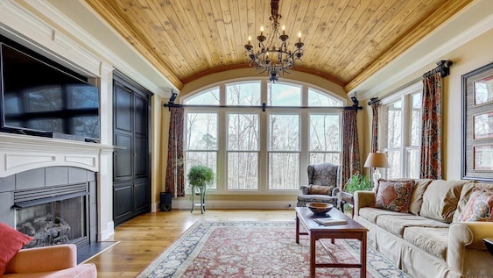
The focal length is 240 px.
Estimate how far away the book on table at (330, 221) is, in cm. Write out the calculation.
Edge pixels: (315, 222), (346, 220)
True span: about 31.2 cm
Span in the image = sqrt((346 - 315)^2 + (222 - 220)^2) = 31 px
Depth = focal length * true span / span in the image = 240 * 31.2 / 31 = 241.5 cm
